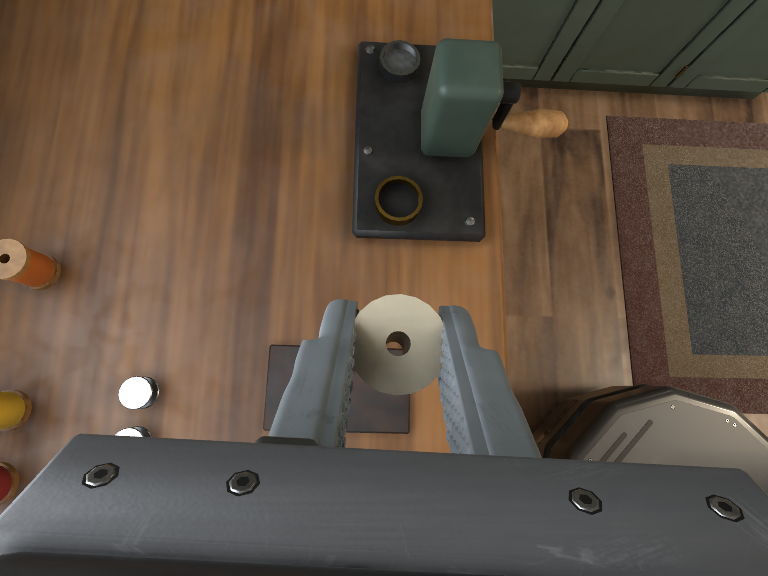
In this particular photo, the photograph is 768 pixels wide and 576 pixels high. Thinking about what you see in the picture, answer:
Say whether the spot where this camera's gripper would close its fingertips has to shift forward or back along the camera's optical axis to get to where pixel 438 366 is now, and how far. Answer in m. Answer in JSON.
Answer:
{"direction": "back", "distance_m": 0.019}

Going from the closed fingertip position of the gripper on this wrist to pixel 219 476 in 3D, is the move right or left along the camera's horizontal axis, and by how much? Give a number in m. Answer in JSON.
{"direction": "left", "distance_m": 0.029}

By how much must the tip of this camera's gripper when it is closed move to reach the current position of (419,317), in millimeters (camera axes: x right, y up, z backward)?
(7, 5, 16)

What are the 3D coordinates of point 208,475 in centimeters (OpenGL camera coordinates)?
(-2.6, -2.8, -6.8)

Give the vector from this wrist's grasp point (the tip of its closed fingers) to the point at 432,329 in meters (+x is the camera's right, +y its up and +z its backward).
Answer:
(0.011, 0.001, 0.017)

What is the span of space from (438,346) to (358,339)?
2.5cm

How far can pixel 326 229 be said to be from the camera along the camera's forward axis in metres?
0.414

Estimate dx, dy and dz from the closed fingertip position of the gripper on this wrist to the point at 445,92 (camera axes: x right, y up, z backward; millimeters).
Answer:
(40, 155, -167)

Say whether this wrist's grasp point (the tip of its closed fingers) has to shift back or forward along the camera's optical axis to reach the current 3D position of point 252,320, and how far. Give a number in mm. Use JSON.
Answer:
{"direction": "forward", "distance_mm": 230}

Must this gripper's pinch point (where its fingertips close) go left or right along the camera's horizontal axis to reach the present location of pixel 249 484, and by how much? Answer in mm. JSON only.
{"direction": "left", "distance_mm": 24}

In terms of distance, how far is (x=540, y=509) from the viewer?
66 mm

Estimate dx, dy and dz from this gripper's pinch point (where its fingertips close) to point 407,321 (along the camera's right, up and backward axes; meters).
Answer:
(0.003, 0.003, 0.017)

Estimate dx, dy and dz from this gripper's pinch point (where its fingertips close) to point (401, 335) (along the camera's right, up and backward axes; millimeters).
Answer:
(1, -2, 8)

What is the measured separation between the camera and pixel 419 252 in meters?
0.415

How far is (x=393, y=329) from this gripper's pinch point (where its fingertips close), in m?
0.018

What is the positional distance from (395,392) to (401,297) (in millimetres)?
30

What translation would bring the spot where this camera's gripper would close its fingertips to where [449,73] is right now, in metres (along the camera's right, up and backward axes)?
(0.043, 0.169, -0.167)

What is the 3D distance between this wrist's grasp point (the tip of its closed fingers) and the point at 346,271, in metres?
0.249

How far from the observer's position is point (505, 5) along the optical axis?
1.035 meters

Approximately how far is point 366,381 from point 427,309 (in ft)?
0.098
